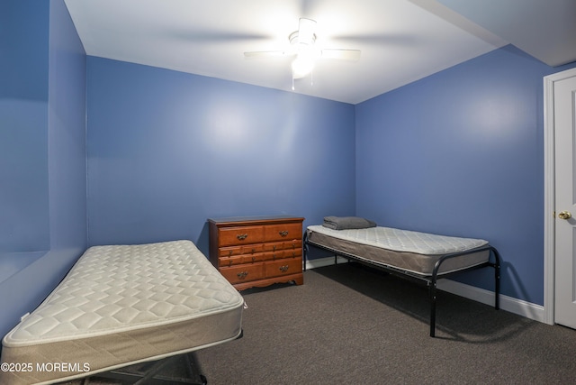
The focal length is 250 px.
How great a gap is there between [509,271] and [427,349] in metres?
1.34

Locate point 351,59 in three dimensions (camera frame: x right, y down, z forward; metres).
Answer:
(0.59, -1.23, 2.33)

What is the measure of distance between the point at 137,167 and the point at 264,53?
6.17 feet

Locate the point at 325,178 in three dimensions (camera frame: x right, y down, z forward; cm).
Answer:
(60, -22, 405)

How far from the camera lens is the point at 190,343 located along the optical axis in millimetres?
1164

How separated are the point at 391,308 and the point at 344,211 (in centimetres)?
188

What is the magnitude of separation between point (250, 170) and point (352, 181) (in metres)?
1.79

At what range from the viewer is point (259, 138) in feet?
11.6

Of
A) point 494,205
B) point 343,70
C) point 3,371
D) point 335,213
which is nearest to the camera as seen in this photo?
point 3,371

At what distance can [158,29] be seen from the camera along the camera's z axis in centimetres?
226

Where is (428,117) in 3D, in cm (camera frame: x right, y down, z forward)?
(177, -94, 318)

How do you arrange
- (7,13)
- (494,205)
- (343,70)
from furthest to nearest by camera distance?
(343,70), (494,205), (7,13)

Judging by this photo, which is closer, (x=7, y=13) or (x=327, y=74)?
(x=7, y=13)

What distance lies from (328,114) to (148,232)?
307 cm

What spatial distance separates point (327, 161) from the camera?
407 cm

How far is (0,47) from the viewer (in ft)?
4.72

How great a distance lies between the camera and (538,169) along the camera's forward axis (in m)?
2.28

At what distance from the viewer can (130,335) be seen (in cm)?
106

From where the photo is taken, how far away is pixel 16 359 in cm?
92

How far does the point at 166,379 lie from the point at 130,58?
3.04m

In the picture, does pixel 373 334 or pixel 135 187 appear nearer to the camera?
pixel 373 334

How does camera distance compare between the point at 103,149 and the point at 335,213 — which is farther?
the point at 335,213

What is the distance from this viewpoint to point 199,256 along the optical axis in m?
2.12
